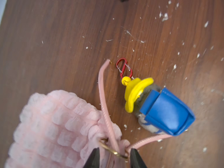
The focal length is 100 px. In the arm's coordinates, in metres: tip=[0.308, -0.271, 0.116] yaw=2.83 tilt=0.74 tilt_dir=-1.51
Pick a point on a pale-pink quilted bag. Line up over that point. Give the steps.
Pale-pink quilted bag: at (53, 125)
Spot straight below the gripper: (116, 145)
Offset right in the image ≈ -0.089 m
Offset up in the image ≈ 0.015 m
Image right, in the arm's axes = (cos(yaw), sin(yaw)) = (cos(2.83), sin(2.83)) = (-0.952, 0.307)
Image up, in the arm's axes = (-sin(yaw), cos(yaw)) = (-0.307, -0.952)
Move = offset right * image right + offset up * image up = -0.089 * (-0.952, 0.307) + 0.015 * (-0.307, -0.952) = (0.080, -0.042) m
New position = tip + move = (0.308, -0.271) + (0.080, -0.042) = (0.388, -0.313) m
Length of the move = sqrt(0.080^2 + (-0.042)^2) = 0.090 m
Lined up before the move (within 0.02 m)? 0.090 >= 0.02, so no
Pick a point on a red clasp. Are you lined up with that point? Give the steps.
Red clasp: at (124, 67)
Spot straight below the gripper: (116, 145)
Offset right in the image ≈ -0.004 m
Offset up in the image ≈ 0.107 m
Image right, in the arm's axes = (cos(yaw), sin(yaw)) = (cos(2.83), sin(2.83)) = (-0.952, 0.307)
Image up, in the arm's axes = (-sin(yaw), cos(yaw)) = (-0.307, -0.952)
Move = offset right * image right + offset up * image up = -0.004 * (-0.952, 0.307) + 0.107 * (-0.307, -0.952) = (-0.029, -0.103) m
New position = tip + move = (0.308, -0.271) + (-0.029, -0.103) = (0.279, -0.374) m
Length of the move = sqrt((-0.029)^2 + (-0.103)^2) = 0.107 m
Lined up (within 0.02 m)? 0.107 >= 0.02, so no
